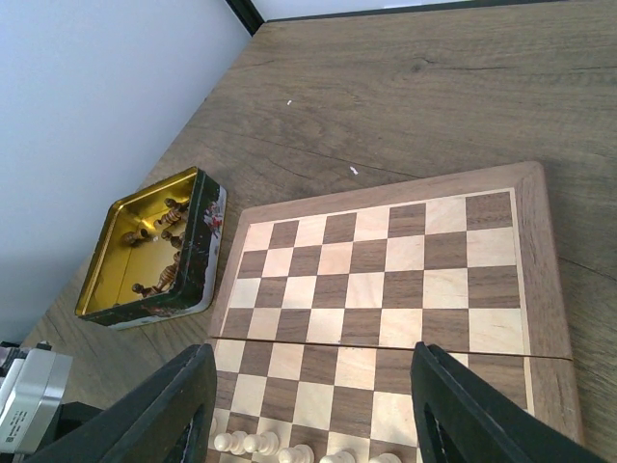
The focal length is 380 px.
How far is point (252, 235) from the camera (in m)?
0.394
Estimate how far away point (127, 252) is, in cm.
53.2
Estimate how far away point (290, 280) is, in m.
0.340
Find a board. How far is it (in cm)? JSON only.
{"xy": [397, 265], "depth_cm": 29.3}
